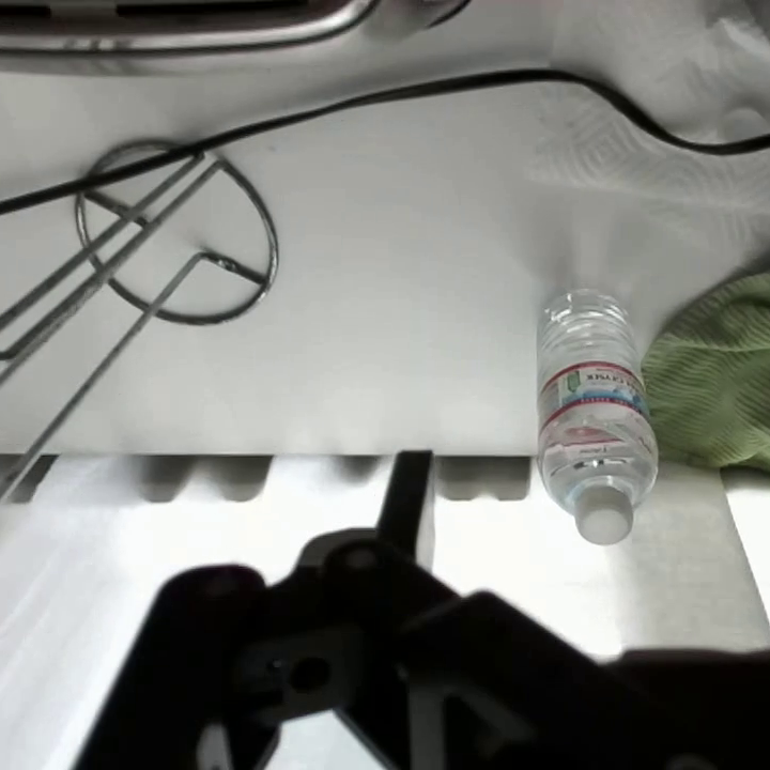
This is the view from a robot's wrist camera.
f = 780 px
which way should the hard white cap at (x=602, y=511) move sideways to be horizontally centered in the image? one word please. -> left
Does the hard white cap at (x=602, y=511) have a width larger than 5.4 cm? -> no
